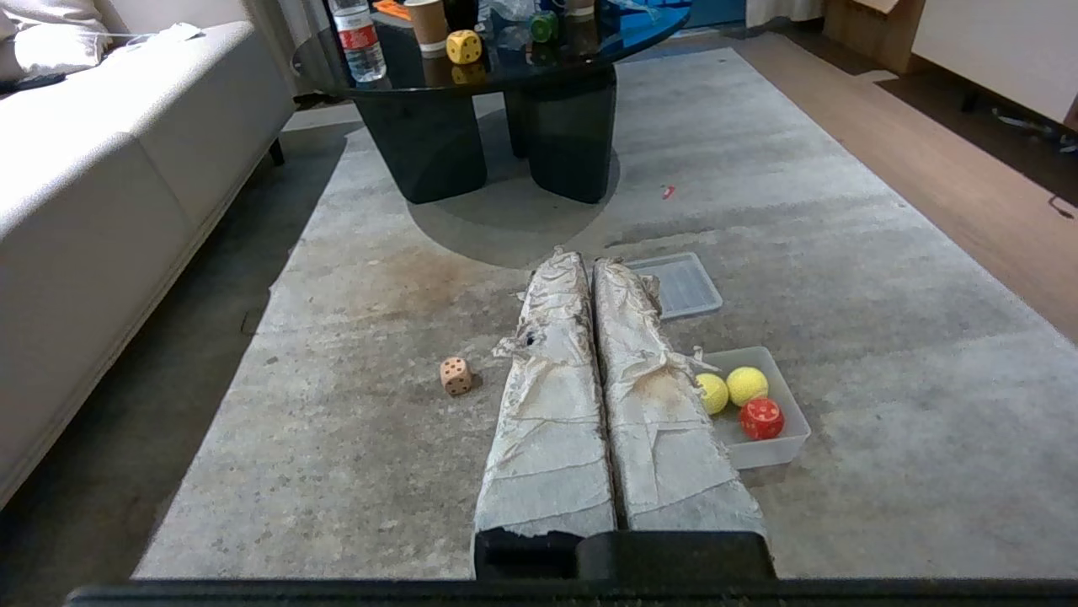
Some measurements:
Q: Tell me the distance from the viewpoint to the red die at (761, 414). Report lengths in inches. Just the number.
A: 32.2
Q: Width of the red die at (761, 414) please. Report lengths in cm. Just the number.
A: 6.2
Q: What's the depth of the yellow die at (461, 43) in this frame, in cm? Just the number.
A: 102.1
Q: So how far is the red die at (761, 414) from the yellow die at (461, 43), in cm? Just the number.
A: 84.2
